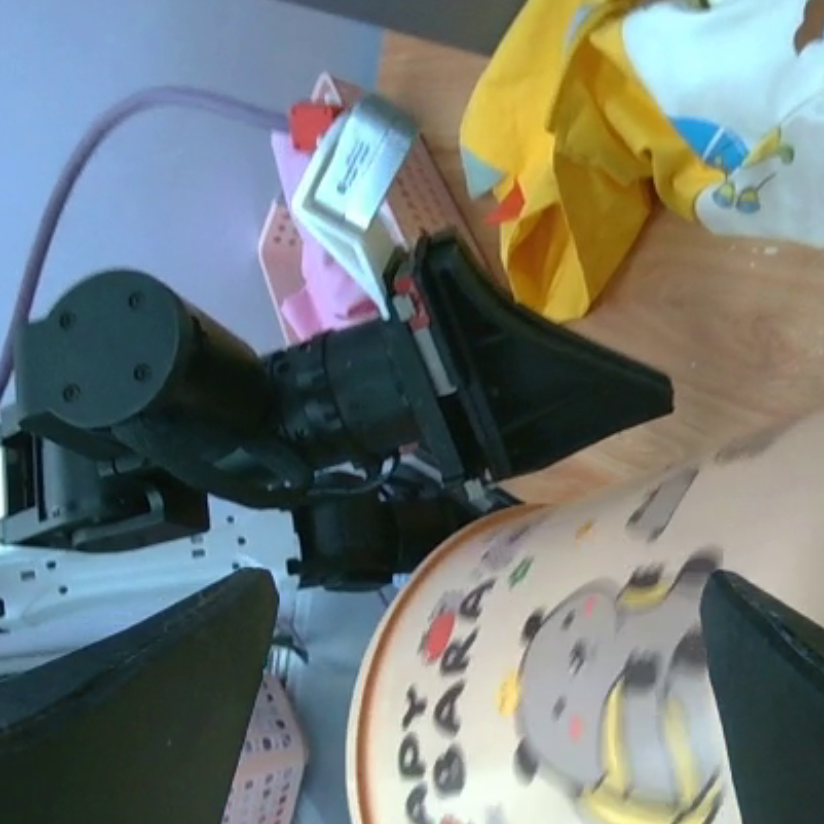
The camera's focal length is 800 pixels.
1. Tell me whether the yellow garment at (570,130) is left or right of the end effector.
Right.
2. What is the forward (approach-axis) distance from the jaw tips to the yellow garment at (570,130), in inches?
Approximately 13.4 in.
